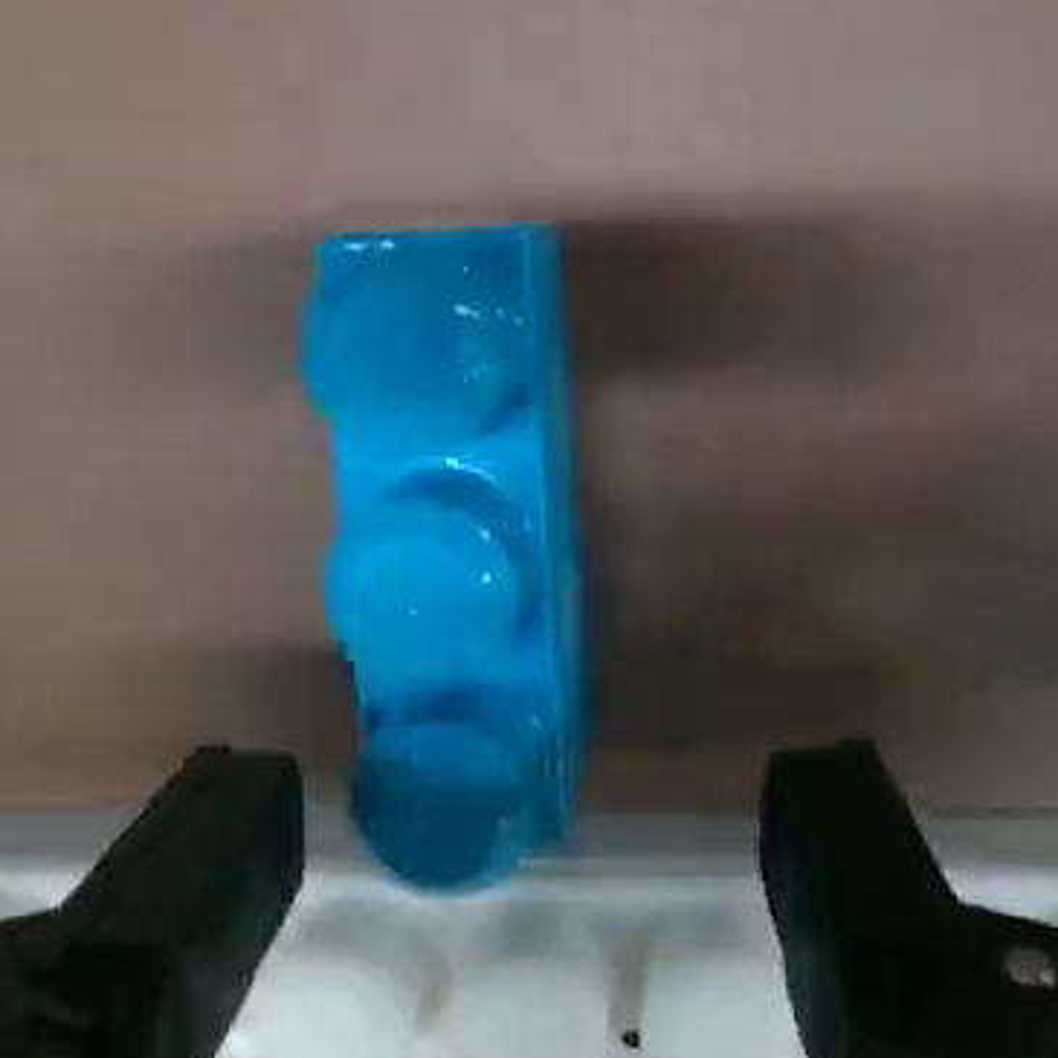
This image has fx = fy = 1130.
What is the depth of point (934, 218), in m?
0.187
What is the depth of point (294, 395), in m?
0.199
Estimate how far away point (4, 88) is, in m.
0.192
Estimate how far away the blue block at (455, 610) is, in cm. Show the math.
Real size: about 8.8 cm
Edges: (423, 232), (479, 881)
Size in the image = sqrt((479 - 423)^2 + (881 - 232)^2) = 651 px
Depth = focal length * real size / size in the image = 1130 * 8.8 / 651 = 15.3 cm
